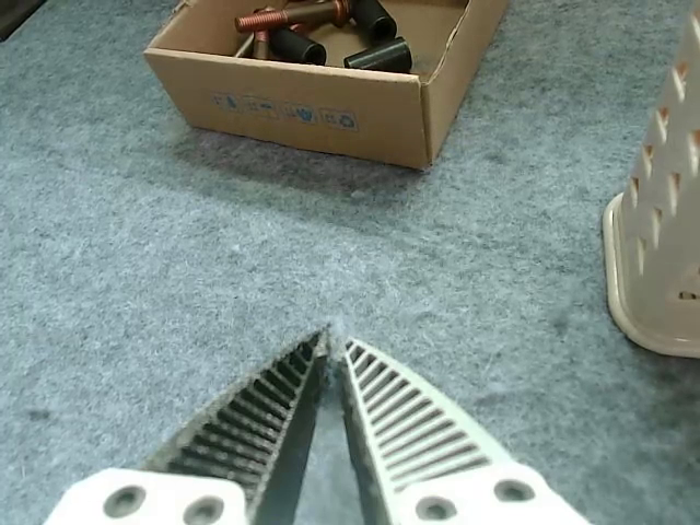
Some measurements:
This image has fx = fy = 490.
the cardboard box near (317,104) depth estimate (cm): 23
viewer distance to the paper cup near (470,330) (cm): not in the image
